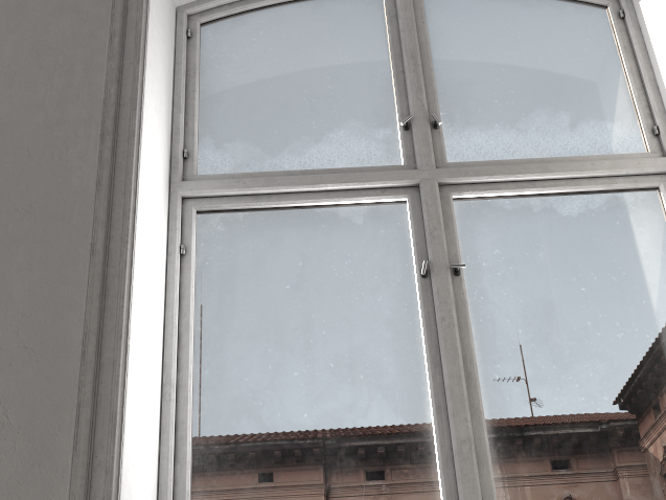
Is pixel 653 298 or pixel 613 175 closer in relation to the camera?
pixel 653 298

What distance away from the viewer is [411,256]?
10.2ft

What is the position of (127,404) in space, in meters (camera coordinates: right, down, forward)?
(-0.51, 0.38, 2.31)

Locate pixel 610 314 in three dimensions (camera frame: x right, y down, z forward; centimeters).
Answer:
(90, 21, 298)

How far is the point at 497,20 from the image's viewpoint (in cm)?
365

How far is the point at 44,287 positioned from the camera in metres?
2.47

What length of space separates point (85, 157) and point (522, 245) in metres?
1.44

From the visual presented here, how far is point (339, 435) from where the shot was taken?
2.78 metres

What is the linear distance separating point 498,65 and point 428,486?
1.66 m

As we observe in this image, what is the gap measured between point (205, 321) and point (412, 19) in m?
1.47

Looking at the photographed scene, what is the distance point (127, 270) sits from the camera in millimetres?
2478

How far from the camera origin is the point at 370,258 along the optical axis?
122 inches

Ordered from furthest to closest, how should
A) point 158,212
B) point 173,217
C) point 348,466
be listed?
point 173,217, point 158,212, point 348,466

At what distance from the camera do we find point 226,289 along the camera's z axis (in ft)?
9.97

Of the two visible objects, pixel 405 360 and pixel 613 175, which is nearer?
pixel 405 360

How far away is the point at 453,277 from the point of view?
303 cm

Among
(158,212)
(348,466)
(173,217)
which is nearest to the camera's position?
(348,466)

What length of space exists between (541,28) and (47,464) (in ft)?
8.11

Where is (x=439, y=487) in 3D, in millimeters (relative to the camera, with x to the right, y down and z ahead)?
(311, 694, 2694)

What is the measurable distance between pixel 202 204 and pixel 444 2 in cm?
132

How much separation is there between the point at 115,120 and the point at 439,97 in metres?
1.27

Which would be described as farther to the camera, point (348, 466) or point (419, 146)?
point (419, 146)

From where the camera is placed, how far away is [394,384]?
9.39 feet
